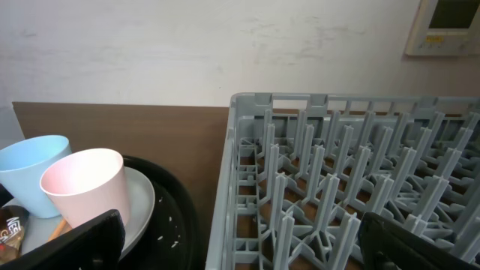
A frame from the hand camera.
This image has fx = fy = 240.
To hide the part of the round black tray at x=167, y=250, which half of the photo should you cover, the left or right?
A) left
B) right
A
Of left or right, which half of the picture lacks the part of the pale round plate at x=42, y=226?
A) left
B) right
B
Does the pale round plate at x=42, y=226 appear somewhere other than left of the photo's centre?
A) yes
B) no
B
